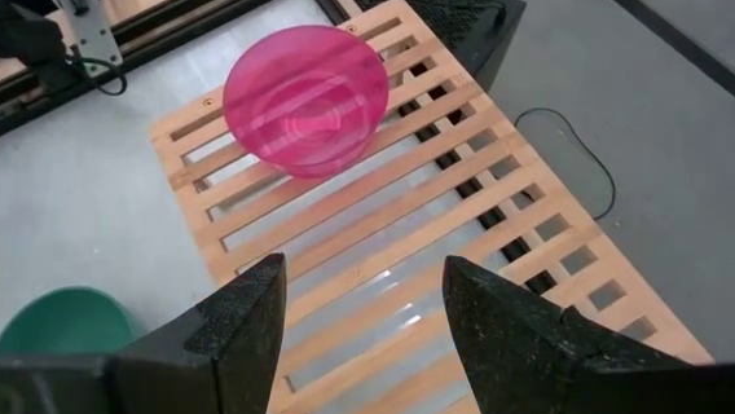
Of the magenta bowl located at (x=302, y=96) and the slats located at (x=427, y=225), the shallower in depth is the slats.
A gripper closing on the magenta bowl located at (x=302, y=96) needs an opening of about 0.116 m.
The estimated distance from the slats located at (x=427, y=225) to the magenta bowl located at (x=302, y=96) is 0.148 m.
